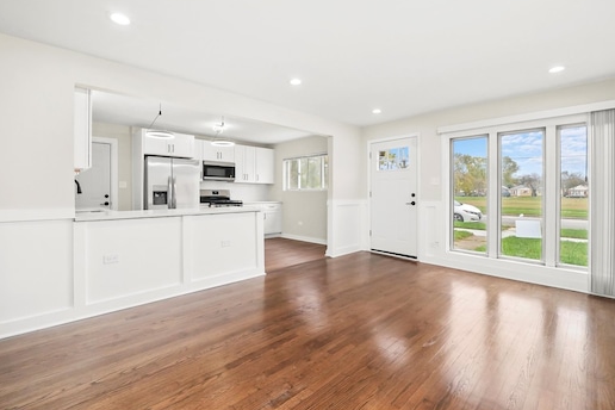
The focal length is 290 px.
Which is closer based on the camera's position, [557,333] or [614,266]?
[557,333]

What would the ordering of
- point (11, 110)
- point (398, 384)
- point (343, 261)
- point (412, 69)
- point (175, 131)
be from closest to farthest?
point (398, 384) < point (11, 110) < point (412, 69) < point (343, 261) < point (175, 131)

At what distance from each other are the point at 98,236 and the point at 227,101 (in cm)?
209

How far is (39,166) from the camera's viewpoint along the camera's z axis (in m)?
2.42

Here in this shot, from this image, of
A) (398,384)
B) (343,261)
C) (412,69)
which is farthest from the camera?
(343,261)

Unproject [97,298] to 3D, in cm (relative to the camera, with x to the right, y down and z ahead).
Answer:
(-198, 88, 274)

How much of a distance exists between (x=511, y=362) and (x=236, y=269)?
2929 millimetres

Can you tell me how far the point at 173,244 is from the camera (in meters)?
3.24

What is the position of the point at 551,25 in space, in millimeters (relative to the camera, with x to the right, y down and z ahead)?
(1846, -1365, 2252)

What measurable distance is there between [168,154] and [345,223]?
366cm

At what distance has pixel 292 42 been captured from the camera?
2.49 m

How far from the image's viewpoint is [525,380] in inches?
73.4

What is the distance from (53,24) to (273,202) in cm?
568

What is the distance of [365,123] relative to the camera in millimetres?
5487

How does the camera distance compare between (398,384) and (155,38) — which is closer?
(398,384)

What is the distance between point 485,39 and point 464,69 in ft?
2.07

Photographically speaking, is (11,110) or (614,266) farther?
(614,266)

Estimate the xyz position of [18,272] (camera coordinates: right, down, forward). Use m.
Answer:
(-2.35, 0.54, 2.34)

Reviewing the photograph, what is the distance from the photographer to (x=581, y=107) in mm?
3452

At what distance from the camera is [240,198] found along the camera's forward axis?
741 cm

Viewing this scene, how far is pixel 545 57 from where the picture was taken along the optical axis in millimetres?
2793

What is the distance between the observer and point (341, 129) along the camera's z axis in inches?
212

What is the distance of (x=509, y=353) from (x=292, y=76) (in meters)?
3.15
